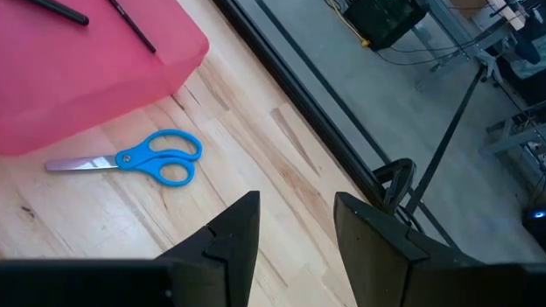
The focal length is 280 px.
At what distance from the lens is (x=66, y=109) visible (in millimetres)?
190

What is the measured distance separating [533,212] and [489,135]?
940 mm

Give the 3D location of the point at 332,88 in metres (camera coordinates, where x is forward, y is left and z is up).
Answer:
(2.056, -0.433, 0.467)

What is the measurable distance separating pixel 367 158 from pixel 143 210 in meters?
1.829

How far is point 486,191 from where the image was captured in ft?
8.574

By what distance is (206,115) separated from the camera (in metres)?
0.314

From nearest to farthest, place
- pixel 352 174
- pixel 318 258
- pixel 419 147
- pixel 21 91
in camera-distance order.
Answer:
pixel 21 91 → pixel 318 258 → pixel 352 174 → pixel 419 147

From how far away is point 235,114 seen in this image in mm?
337

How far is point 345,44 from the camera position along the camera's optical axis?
243.1 cm

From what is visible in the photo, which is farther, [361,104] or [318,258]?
[361,104]

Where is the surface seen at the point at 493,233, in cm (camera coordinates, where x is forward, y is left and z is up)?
(234.5, -182.9, -67.0)

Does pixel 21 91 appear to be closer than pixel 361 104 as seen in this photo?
Yes

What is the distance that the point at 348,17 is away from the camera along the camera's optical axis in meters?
2.583

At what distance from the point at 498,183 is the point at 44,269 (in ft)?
11.874

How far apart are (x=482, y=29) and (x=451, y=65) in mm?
377

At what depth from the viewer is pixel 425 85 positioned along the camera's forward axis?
279.5 centimetres

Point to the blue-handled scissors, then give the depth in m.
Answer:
(131, 162), 0.247 m

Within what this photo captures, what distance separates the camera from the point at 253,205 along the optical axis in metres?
0.089
